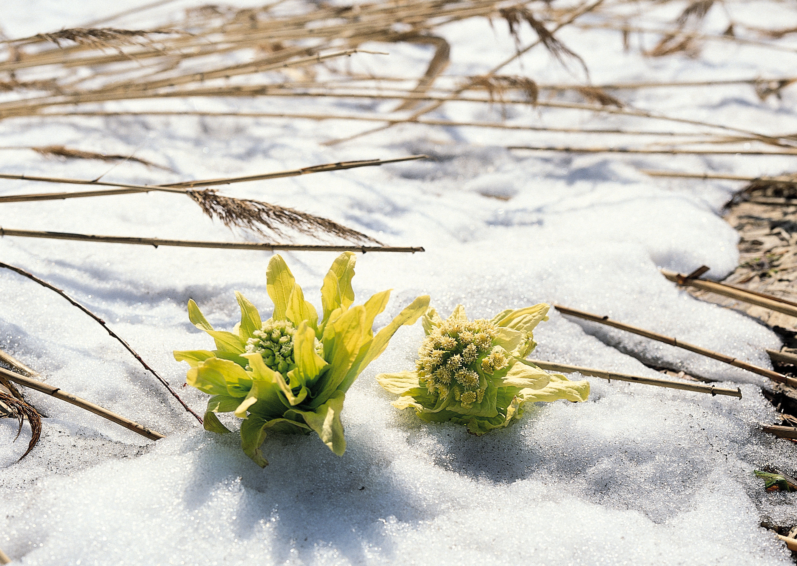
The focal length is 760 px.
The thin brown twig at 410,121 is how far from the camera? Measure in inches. 23.8 in or so.
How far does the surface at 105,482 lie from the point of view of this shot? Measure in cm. 32.0 cm.
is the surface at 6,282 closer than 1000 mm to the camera yes
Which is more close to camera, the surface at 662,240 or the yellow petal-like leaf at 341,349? The yellow petal-like leaf at 341,349, by the look of it.
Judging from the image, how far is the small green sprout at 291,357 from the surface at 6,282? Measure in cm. About 20.4 cm.
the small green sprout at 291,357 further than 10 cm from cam yes
